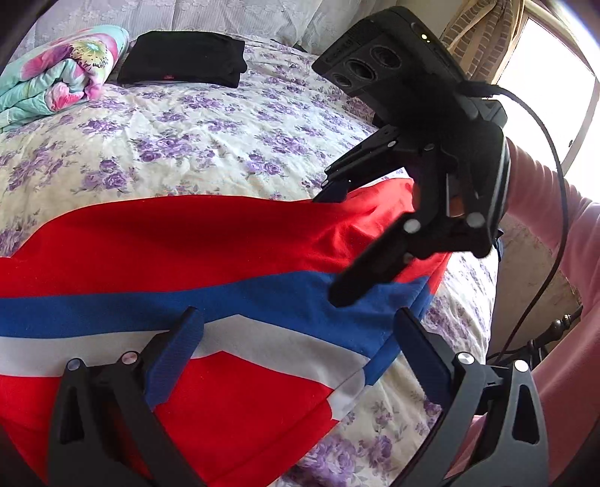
Which one's further back, the surface at (379,291) or the floral-quilted bed @ (194,142)? Answer in a sentence. -> Between the surface at (379,291) and the floral-quilted bed @ (194,142), the object deeper in the scene is the floral-quilted bed @ (194,142).
whats closer to the camera the surface at (449,328) or the surface at (377,94)
Answer in a sentence. -> Between the surface at (449,328) and the surface at (377,94), the one more in the foreground is the surface at (377,94).
Give me the depth of the surface at (411,65). Answer in a sentence. -> From the viewpoint of this photo, the surface at (411,65) is 77 mm away.
